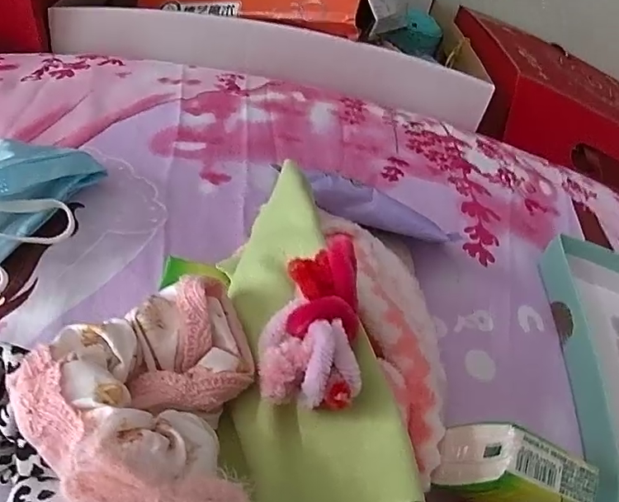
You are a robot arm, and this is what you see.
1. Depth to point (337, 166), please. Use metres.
0.339
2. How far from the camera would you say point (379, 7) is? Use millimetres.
427
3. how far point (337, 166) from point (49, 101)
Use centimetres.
21.4
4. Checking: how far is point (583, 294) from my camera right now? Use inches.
12.5
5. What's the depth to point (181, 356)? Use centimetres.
14.6
